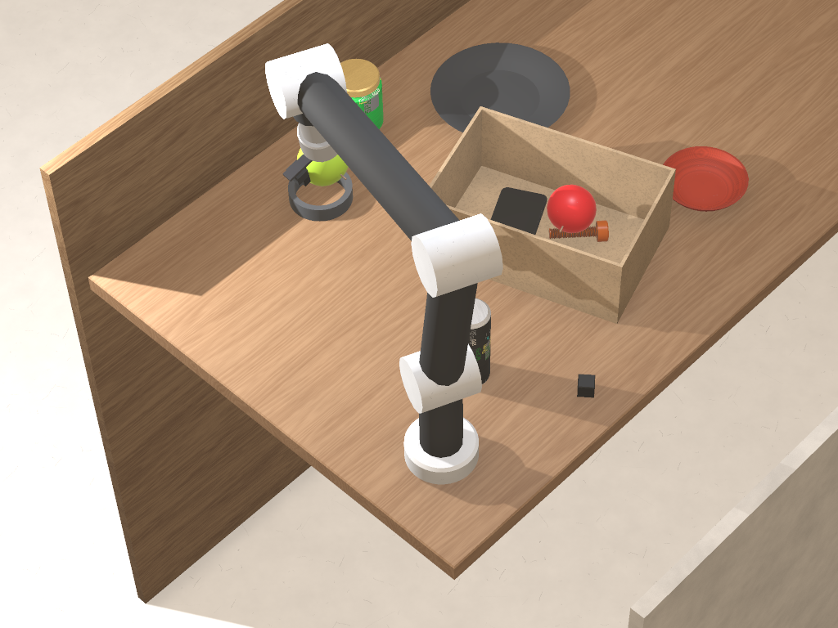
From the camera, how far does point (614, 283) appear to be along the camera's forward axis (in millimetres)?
2798

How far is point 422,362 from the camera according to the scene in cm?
253.3

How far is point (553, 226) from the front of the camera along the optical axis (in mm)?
2973

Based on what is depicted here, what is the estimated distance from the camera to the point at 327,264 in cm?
293.8

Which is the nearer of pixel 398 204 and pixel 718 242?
pixel 398 204

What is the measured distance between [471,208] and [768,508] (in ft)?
2.520

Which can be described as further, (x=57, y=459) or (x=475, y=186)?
(x=57, y=459)

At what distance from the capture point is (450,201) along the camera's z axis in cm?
297.0

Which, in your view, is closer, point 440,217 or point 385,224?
point 440,217

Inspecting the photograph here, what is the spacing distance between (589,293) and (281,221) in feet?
1.555

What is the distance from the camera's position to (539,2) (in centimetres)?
328.5

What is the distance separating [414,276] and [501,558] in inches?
35.93

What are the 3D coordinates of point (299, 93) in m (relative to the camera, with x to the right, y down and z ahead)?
(-0.148, -0.273, 2.550)

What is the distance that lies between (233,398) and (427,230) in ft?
1.888

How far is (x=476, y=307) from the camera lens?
2.709m

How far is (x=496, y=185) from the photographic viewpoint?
9.932 ft

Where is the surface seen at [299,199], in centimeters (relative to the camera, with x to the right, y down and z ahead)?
(-17.4, -16.7, 298.8)
